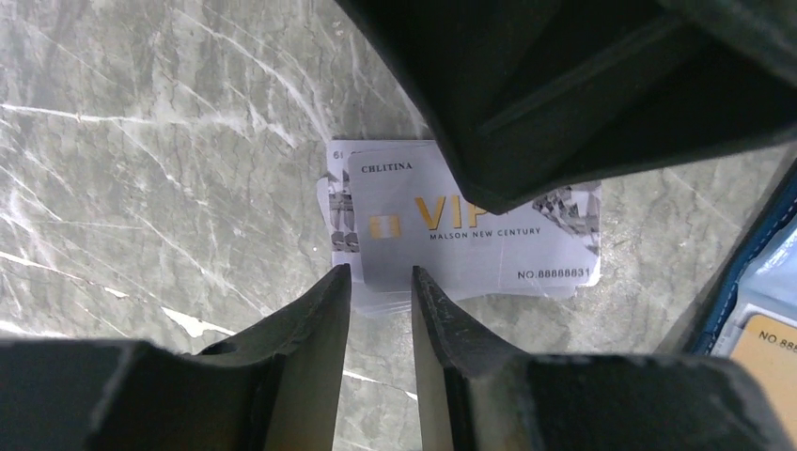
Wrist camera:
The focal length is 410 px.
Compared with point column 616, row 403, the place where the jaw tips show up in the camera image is higher.
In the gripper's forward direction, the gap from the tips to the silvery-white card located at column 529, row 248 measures 0.7 cm.
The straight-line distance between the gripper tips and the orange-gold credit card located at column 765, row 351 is 13.2 cm.
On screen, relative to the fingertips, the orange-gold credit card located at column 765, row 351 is lower.
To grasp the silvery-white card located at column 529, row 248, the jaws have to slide right.
